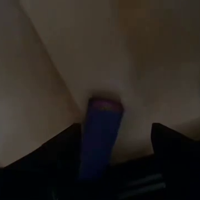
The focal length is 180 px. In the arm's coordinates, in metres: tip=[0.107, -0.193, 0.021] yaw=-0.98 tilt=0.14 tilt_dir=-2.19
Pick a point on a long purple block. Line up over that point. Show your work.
Long purple block: pixel (102, 133)
Where the gripper would land: (114, 110)
Gap right in the picture ≈ -0.008 m
Gap up in the picture ≈ -0.020 m
Picture right, in the arm's axes = (cos(yaw), sin(yaw)) = (cos(-0.98), sin(-0.98)) = (0.557, -0.830)
Picture up, in the arm's axes = (-sin(yaw), cos(yaw)) = (0.830, 0.557)
Move = gap right × picture right + gap up × picture up = -0.008 × (0.557, -0.830) + (-0.020) × (0.830, 0.557) = (-0.021, -0.005) m
New position = tip + move = (0.107, -0.193) + (-0.021, -0.005) = (0.086, -0.198) m
Distance to move = √((-0.021)² + (-0.005)²) = 0.022 m
Lined up to begin with (within 0.02 m)? 0.022 ≥ 0.02, so no
